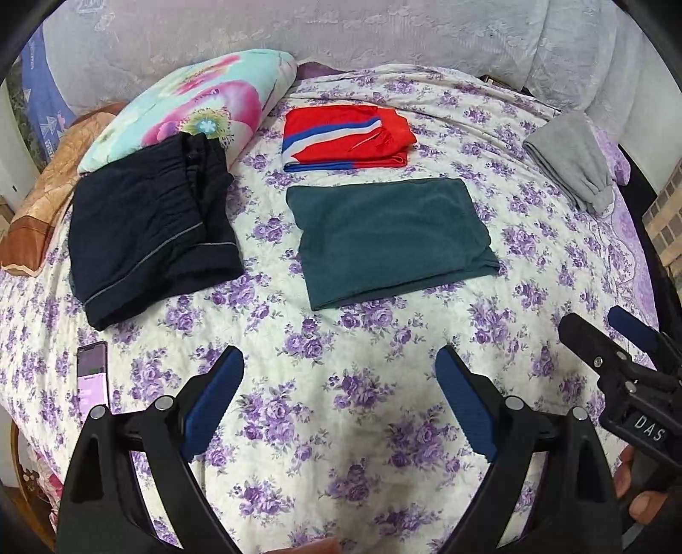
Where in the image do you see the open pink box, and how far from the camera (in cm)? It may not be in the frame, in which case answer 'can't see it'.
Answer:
can't see it
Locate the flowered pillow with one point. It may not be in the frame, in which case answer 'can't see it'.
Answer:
192,107
